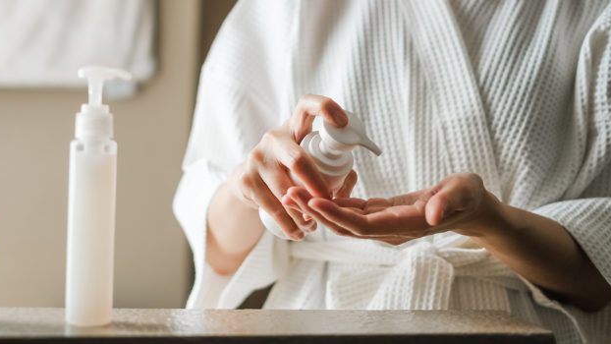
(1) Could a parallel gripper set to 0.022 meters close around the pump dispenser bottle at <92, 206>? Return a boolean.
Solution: false
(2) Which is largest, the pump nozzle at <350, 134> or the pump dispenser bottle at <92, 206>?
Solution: the pump dispenser bottle
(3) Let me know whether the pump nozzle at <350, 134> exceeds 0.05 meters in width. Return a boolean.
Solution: false
